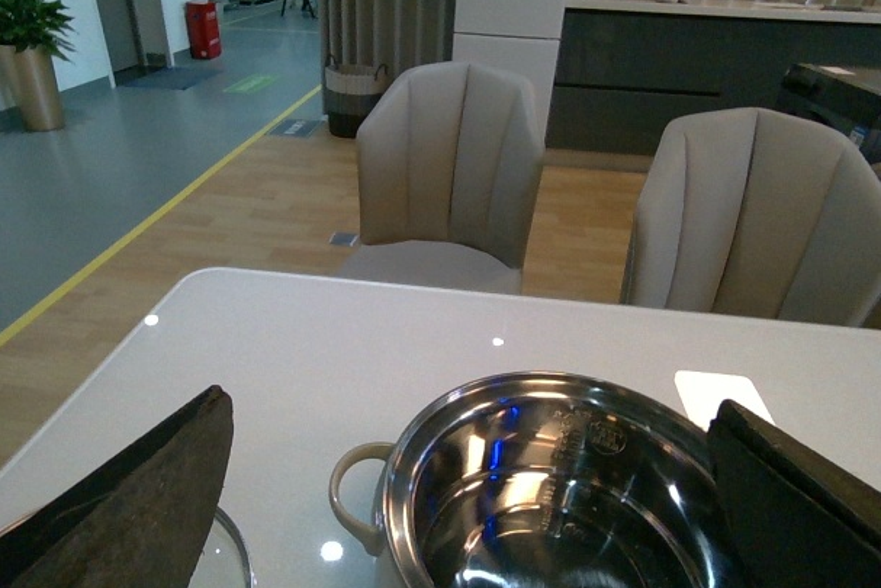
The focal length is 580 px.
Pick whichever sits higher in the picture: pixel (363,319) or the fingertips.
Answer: Pixel (363,319) is higher in the picture.
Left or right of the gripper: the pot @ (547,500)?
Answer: I'd say right.
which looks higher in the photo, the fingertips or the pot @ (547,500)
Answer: In the photo, the fingertips appear higher than the pot @ (547,500).
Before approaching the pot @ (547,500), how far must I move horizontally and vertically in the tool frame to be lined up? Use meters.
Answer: It's 0.09 m right and 0.29 m down.
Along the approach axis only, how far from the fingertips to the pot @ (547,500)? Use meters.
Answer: I'd say 0.23 m.
